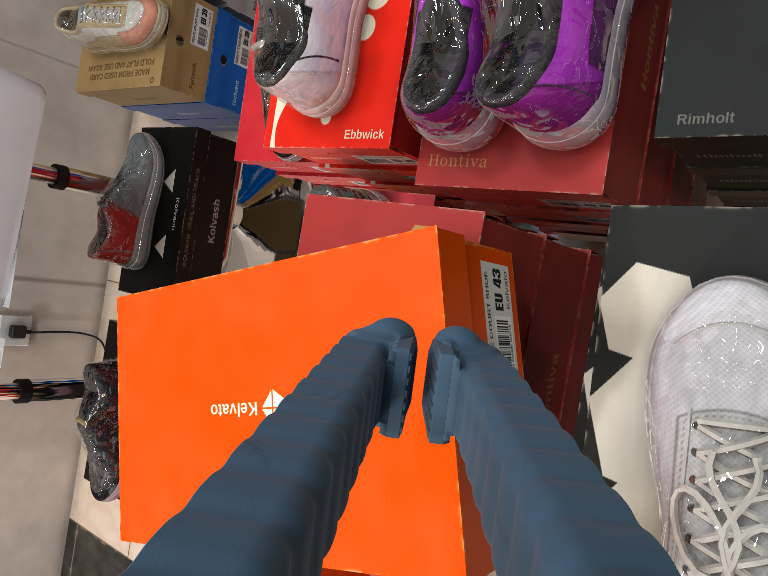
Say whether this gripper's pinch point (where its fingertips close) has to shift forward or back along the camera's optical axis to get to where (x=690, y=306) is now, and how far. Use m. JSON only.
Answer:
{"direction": "forward", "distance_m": 0.107}

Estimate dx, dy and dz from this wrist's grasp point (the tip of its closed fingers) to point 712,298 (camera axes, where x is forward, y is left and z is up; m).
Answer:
(0.099, -0.182, 0.034)

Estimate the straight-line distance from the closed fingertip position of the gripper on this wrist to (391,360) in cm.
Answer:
3.8

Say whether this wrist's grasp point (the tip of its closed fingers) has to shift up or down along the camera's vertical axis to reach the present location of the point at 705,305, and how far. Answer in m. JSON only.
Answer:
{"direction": "up", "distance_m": 0.030}

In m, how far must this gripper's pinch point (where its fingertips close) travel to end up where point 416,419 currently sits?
0.123

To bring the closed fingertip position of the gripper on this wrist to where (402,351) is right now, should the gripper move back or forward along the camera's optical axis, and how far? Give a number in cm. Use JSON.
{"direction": "back", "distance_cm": 3.5}

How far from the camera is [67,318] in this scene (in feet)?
6.314

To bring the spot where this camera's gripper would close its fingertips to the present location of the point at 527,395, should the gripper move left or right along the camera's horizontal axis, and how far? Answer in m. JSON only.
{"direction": "right", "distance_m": 0.032}

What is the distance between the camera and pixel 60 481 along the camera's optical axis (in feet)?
6.511

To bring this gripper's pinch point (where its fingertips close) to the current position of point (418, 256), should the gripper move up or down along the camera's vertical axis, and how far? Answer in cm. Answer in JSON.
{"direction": "up", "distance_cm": 6.1}

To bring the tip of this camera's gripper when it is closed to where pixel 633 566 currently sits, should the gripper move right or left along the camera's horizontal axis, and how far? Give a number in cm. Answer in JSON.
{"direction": "right", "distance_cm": 2.7}

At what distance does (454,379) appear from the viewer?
265 millimetres

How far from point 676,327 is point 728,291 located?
37 millimetres

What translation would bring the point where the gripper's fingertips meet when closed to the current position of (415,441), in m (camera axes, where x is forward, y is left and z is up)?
(0.115, -0.004, -0.056)

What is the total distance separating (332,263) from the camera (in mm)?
465

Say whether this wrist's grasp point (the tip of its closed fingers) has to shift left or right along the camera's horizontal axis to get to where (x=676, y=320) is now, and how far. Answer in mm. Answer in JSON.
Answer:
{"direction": "right", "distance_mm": 167}

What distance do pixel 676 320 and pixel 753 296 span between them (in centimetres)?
4.5

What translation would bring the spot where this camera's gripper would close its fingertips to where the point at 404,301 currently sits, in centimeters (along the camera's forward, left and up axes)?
(12.8, 0.3, 3.2)

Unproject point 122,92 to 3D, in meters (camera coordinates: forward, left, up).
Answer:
(1.439, 0.571, 0.427)
